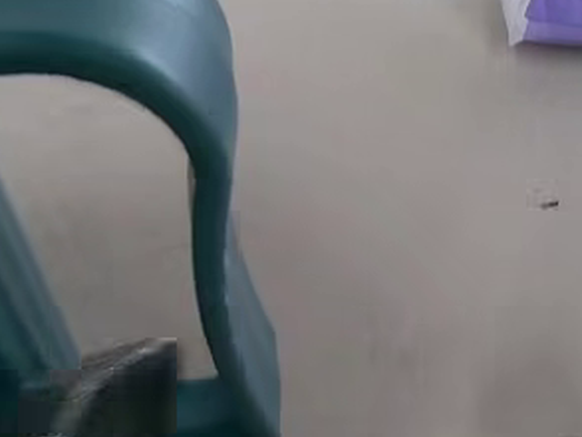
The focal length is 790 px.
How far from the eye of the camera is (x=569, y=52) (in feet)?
0.608

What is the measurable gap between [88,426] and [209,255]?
0.062ft

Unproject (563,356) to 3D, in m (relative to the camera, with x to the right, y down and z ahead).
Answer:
(0.045, 0.023, 0.126)

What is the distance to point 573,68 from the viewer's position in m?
0.181

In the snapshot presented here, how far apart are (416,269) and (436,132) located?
40 millimetres

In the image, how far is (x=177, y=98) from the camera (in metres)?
0.064

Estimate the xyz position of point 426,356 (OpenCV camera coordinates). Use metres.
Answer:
(0.023, 0.023, 0.128)

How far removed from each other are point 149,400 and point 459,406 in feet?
0.179

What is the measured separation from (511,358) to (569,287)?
0.065 feet

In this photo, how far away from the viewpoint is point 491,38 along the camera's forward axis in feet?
0.628

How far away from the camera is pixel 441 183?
0.516 ft

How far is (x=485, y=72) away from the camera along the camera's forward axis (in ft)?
0.598

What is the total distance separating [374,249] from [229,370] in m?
0.060

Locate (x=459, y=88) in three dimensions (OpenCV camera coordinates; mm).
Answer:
(39, -30, 179)

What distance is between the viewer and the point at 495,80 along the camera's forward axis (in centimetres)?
18.0

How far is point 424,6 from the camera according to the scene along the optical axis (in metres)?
0.203

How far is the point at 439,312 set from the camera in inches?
5.29

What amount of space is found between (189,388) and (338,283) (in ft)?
0.148
